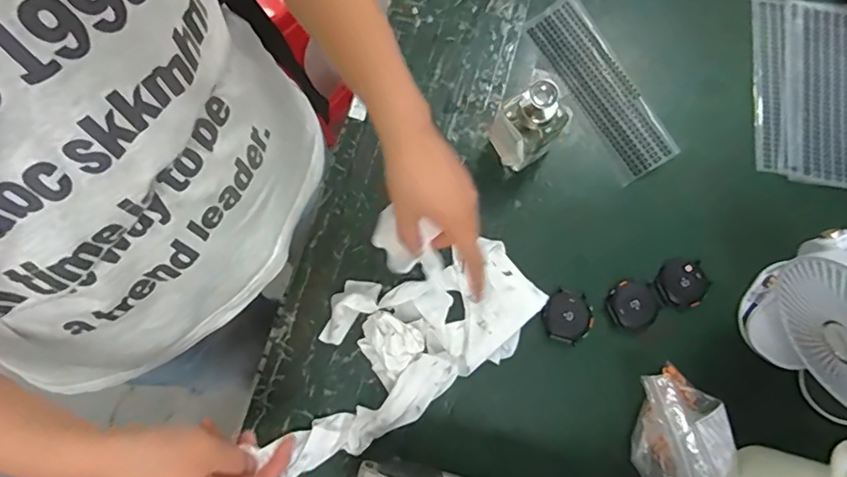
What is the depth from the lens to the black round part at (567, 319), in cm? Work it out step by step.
Edge pixels: (567, 290), (567, 343)
Actual span parallel to the image plane ≈ 5.5 cm
Span in the image = 343 − 290 = 53 px
Focal length ≈ 530 px
Distance from the camera = focal length × actual span ÷ span in the image = 530 × 5.5 ÷ 53 = 55.0 cm
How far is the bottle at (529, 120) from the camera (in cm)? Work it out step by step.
Edge pixels: (559, 89), (498, 156)
Actual span parallel to the image plane ≈ 9.2 cm
Span in the image = √((559 − 498)² + (156 − 89)²) = 91 px
Distance from the camera = focal length × actual span ÷ span in the image = 530 × 9.2 ÷ 91 = 53.6 cm
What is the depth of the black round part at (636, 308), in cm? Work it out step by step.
Edge pixels: (605, 304), (661, 305)
Actual span parallel to the image plane ≈ 5.8 cm
Span in the image = √((661 − 605)² + (305 − 304)²) = 56 px
Distance from the camera = focal length × actual span ÷ span in the image = 530 × 5.8 ÷ 56 = 54.9 cm
